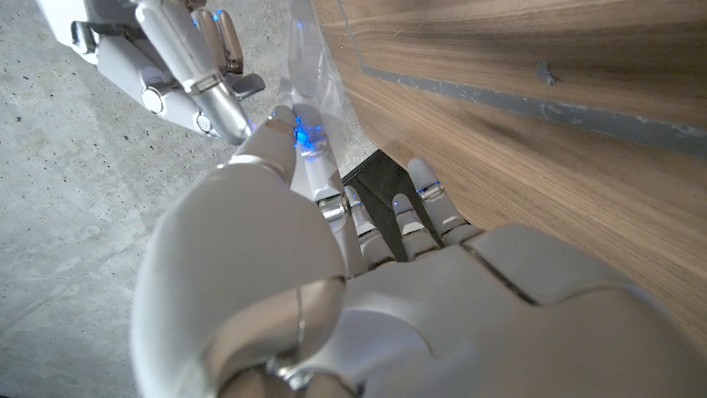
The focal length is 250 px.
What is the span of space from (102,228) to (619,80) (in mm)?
1067

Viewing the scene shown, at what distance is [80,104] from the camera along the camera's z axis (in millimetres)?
589

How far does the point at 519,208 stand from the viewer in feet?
1.034

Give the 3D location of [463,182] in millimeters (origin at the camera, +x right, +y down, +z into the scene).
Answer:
(193, -35, 414)

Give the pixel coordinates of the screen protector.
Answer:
(309, 76)

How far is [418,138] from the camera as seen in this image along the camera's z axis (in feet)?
1.585

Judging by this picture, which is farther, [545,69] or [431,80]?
[431,80]

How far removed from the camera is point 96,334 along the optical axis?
34.07 inches

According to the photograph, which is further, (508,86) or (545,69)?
(508,86)

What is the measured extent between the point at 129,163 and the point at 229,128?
2.505 ft

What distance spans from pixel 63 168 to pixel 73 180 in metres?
0.033

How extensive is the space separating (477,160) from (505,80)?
0.405 feet

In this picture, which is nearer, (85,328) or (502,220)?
(502,220)

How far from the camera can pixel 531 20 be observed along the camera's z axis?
0.185 metres

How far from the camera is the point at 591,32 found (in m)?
0.158

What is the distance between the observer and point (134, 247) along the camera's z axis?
2.547 ft

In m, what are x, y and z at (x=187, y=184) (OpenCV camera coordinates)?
(-0.488, -0.060, 0.746)

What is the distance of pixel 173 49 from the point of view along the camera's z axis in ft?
0.357
